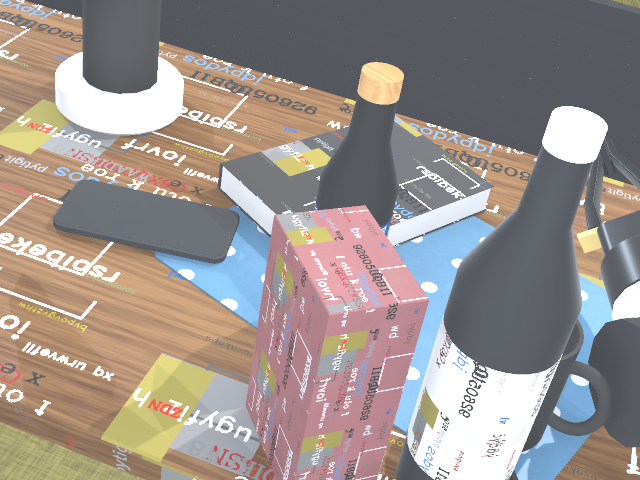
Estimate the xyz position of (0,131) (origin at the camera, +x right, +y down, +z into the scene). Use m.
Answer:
(-0.319, -0.108, 0.953)

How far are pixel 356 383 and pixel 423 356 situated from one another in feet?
0.676

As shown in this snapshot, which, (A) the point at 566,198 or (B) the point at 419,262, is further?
(B) the point at 419,262

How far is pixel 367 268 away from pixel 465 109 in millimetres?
719

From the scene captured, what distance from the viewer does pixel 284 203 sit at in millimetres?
872

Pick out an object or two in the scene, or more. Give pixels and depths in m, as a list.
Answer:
- phone (148, 221): 0.857 m
- bottle (506, 321): 0.541 m

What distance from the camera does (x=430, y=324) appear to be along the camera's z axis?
81.6 centimetres

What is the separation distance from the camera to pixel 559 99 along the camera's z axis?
47.29 inches

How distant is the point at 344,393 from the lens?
589 mm

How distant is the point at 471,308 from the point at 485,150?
0.542m

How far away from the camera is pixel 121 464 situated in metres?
0.680

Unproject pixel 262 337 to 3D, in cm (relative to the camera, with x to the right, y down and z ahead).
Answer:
(-4.0, 6.7, 65.7)

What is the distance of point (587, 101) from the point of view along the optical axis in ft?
3.906

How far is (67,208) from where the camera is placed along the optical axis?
854mm

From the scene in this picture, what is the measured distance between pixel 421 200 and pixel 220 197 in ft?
0.633

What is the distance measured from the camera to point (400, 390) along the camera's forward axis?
23.94 inches

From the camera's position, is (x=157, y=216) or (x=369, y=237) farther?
(x=157, y=216)

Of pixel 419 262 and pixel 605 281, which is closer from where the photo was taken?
pixel 605 281
